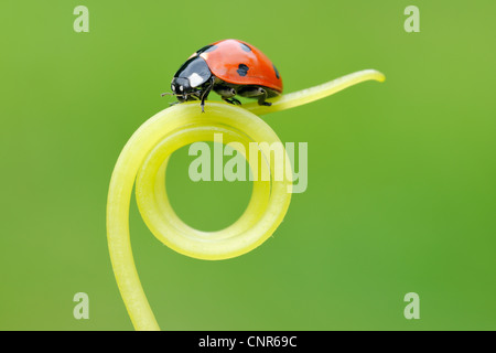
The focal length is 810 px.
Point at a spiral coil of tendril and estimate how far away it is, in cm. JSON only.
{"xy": [155, 198], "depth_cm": 5.1}
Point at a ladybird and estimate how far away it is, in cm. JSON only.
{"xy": [227, 74], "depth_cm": 5.5}
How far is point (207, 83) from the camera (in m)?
0.06
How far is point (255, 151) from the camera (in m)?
0.05
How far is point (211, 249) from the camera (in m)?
0.05
